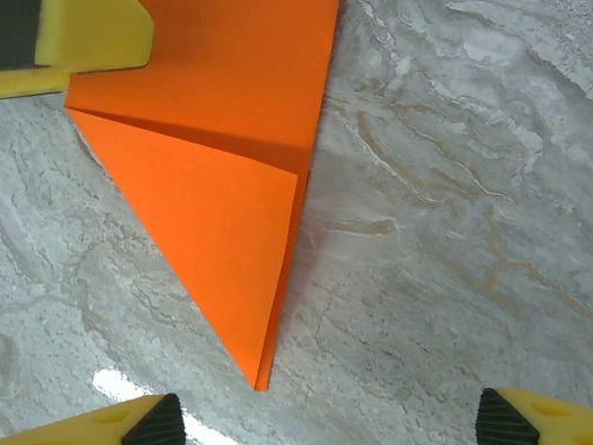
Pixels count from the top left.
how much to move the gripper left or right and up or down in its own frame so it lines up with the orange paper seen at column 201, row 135 0.051 m to the left, 0.035 m up
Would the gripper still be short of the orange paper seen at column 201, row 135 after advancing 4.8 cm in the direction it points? yes
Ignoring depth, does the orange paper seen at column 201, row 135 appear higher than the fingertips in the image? yes
